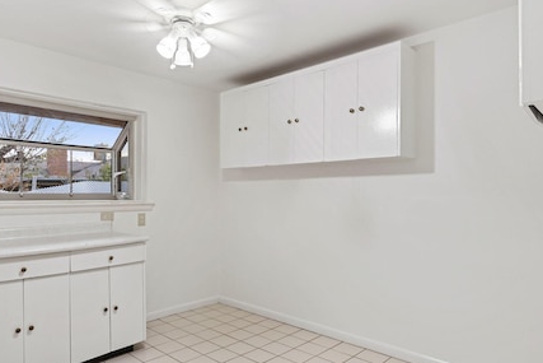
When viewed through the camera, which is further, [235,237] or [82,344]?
[235,237]

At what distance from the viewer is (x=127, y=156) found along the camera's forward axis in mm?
3640

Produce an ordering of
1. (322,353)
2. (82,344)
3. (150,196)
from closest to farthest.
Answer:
(82,344) → (322,353) → (150,196)

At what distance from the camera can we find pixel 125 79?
346cm

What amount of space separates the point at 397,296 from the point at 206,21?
2413 millimetres

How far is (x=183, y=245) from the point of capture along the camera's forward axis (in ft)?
12.9

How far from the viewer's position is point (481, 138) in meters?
2.69

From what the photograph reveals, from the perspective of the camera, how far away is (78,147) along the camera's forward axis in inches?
129

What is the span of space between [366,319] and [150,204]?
7.15 feet

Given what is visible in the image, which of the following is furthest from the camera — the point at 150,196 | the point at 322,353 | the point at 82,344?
the point at 150,196

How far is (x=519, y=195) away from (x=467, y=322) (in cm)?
89

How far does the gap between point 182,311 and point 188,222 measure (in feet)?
3.06

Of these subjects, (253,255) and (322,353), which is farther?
(253,255)

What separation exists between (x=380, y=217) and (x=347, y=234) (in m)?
0.33

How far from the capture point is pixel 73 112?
3.24 metres

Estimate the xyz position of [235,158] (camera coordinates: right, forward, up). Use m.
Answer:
(-0.37, 3.80, 0.22)

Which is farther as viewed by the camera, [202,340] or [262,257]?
[262,257]

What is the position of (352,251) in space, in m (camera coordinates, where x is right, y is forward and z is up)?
(0.66, 3.24, -0.58)

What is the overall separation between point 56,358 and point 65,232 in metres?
1.04

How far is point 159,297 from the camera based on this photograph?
368 cm

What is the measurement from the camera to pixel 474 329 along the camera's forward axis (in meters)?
2.66

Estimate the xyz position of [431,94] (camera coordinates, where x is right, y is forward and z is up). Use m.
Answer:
(1.12, 2.90, 0.61)

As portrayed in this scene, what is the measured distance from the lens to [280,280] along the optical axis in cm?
374
